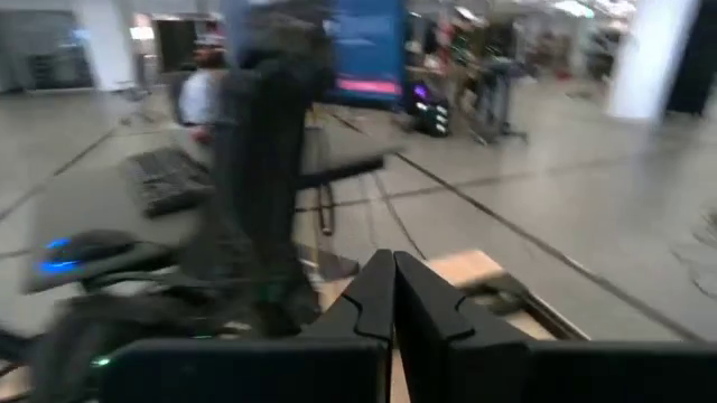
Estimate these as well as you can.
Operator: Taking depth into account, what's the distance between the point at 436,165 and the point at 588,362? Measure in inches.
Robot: 147.2
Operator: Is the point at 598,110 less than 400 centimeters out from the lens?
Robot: No
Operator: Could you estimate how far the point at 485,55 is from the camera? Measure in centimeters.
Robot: 424.9
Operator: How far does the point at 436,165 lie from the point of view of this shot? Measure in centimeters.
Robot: 367.4
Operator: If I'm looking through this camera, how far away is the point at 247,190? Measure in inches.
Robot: 13.1
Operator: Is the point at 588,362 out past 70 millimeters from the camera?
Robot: No
